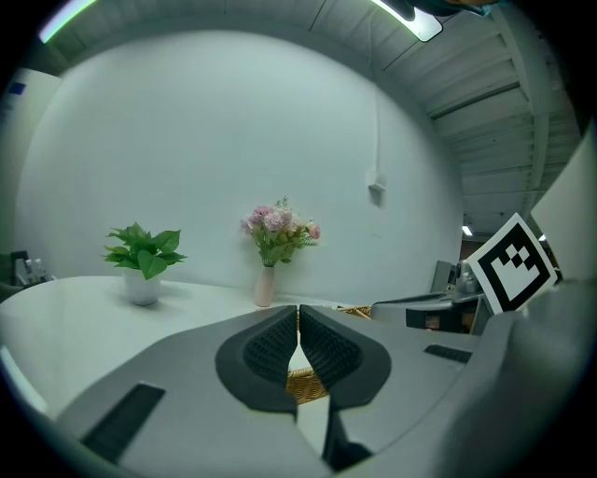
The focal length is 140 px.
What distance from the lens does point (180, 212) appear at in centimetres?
40.9

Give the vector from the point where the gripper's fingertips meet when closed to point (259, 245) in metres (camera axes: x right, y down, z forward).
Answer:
(-0.122, -0.034, 0.299)

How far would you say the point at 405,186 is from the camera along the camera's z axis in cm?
78.6

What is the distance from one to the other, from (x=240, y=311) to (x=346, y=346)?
15.46 inches

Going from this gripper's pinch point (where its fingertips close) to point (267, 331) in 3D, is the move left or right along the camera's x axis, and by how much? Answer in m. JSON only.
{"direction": "left", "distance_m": 0.026}

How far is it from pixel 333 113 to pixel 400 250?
89.7 cm

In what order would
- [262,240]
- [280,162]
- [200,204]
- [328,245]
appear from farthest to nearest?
[328,245]
[280,162]
[200,204]
[262,240]

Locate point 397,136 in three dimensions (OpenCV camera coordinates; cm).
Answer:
(71.5, -73.3, 75.9)

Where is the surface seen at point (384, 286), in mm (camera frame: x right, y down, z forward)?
(527, 291, 759)

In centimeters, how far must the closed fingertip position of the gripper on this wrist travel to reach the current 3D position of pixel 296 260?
45.2

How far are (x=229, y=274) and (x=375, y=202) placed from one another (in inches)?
30.27

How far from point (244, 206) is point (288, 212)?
0.217 meters

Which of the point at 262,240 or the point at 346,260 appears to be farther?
the point at 346,260

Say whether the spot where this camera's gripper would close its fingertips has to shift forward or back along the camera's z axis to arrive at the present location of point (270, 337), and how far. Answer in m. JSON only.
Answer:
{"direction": "back", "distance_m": 0.037}

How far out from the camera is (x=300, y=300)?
0.531 m

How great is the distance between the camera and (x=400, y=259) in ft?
2.619

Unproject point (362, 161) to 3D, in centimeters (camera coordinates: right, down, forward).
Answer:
(33.5, -40.6, 64.9)

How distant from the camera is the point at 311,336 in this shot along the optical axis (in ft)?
0.290

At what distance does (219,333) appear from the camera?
0.061m

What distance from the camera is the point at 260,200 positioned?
0.500 meters

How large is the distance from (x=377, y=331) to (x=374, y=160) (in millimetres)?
878

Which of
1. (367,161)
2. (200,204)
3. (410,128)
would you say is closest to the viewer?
(200,204)

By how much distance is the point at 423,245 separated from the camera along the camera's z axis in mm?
906

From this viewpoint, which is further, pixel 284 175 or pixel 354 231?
pixel 354 231

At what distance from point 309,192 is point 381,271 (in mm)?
600

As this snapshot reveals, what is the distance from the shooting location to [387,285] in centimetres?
77.0
